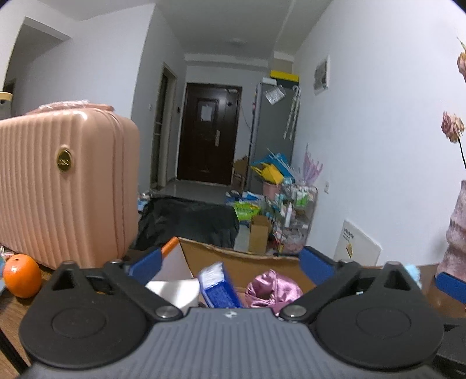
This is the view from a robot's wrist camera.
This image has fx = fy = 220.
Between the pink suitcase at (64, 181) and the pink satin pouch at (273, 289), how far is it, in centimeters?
approx 27.4 centimeters
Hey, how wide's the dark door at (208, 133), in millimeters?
Maybe 1145 millimeters.
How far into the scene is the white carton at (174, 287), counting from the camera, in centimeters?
About 14.4 centimeters from the camera.
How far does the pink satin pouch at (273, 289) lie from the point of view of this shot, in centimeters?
About 23.9 centimeters from the camera.
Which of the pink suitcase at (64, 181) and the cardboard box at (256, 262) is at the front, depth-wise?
I'd say the pink suitcase.
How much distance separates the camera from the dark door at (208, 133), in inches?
Around 169.4 inches.
